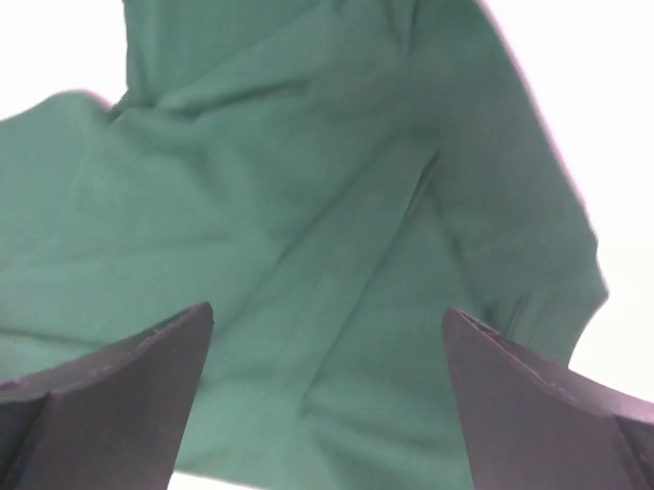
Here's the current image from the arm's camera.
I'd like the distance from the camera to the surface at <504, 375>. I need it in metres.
About 0.09 m
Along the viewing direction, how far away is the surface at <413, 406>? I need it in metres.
About 0.27 m
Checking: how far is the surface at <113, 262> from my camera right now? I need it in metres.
About 0.36 m
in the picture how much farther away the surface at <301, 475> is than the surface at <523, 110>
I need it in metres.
About 0.11 m
